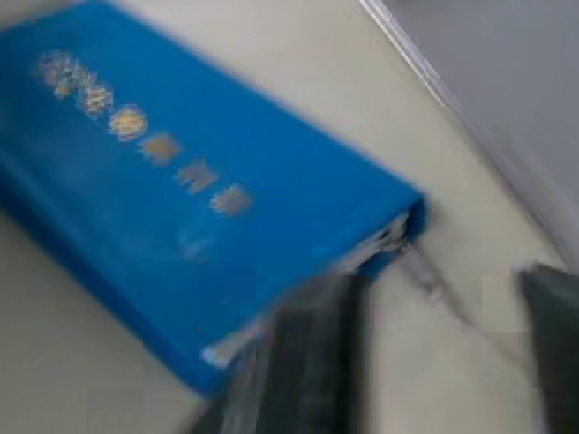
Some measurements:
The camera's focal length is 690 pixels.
From the camera, how far is pixel (x=223, y=94), in inches? Round it.
9 inches
Of pixel (x=36, y=269) and pixel (x=373, y=80), which lies nearer to the camera?
pixel (x=36, y=269)
From where the camera stands, is pixel (x=572, y=290) or pixel (x=101, y=187) closer?
pixel (x=572, y=290)
Which of these is closer to the viewer: pixel (x=433, y=235) or pixel (x=219, y=360)?
pixel (x=219, y=360)
